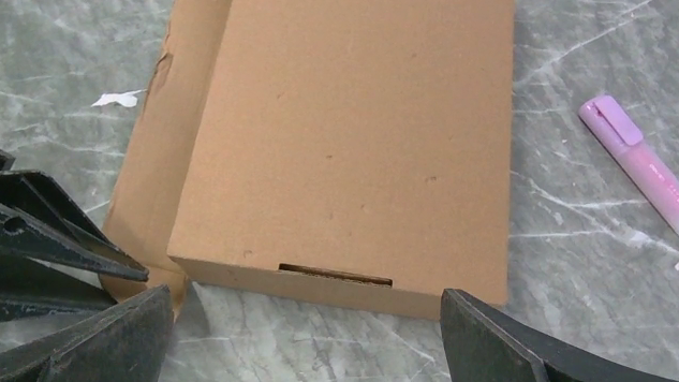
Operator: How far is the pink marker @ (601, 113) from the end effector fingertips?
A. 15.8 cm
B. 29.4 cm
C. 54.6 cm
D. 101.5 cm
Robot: B
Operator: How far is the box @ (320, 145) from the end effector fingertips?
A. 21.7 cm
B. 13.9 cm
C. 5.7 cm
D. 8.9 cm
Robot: B
